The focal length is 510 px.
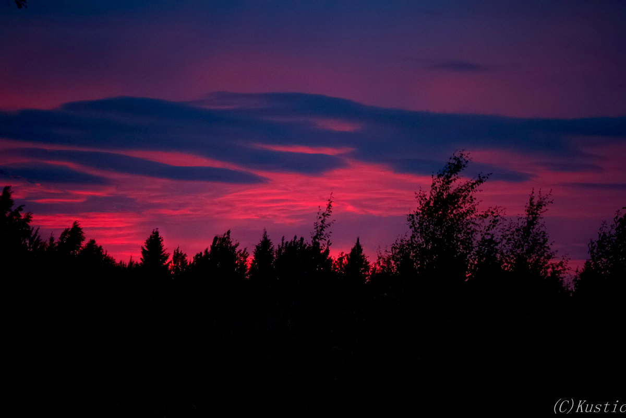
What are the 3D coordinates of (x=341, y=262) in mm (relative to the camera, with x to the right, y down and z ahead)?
(3081, 5738, 55000)

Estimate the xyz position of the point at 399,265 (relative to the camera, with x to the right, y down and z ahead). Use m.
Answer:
(5.73, 3.70, 33.47)

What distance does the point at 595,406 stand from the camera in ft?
41.9

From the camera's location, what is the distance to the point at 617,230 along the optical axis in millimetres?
38375

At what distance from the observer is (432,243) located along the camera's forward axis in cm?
3325

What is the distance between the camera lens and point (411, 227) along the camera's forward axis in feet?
113

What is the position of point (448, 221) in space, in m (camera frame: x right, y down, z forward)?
(9.05, 0.82, 33.81)

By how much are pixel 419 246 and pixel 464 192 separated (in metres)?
4.78

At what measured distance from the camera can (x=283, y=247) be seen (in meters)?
78.1

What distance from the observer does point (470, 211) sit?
34125 mm

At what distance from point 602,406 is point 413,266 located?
18.6 metres

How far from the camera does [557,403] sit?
12.9 m

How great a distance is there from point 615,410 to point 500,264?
9.83 metres

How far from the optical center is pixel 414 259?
3344 cm

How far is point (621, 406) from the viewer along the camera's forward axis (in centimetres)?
1256
